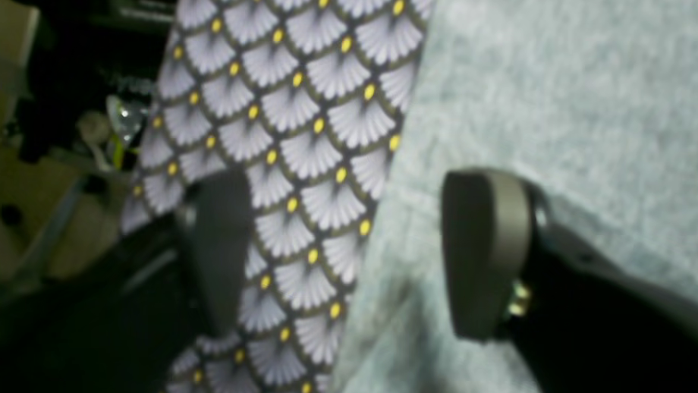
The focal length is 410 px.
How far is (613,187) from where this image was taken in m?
0.153

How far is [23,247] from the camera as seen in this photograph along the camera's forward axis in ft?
4.803

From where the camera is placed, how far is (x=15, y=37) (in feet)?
5.278

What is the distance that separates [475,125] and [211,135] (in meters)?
0.137

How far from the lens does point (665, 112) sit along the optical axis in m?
0.149

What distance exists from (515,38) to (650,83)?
0.052 meters

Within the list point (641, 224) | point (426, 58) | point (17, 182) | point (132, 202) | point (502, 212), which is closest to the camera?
point (502, 212)

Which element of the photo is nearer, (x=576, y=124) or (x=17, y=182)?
(x=576, y=124)

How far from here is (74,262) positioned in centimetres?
135.9

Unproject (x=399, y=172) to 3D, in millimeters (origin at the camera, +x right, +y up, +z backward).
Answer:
(23, 10, -186)

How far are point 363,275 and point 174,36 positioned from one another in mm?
174

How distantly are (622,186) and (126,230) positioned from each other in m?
0.244

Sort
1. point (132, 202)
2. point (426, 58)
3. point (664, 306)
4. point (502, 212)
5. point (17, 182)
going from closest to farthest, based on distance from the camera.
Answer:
point (664, 306)
point (502, 212)
point (426, 58)
point (132, 202)
point (17, 182)

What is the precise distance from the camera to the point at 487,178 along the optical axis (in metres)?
0.087

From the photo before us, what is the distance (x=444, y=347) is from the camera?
0.169 meters

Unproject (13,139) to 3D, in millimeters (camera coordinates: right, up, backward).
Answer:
(-839, 142, -1034)

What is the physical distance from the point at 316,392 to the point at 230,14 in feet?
0.659

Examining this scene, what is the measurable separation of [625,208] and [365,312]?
0.364 feet

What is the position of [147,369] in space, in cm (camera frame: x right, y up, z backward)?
(-3.7, -3.2, -7.5)

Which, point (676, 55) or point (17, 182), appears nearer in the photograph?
point (676, 55)

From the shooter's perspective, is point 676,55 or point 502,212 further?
point 676,55

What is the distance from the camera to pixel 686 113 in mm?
147

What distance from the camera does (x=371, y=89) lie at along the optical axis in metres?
0.196
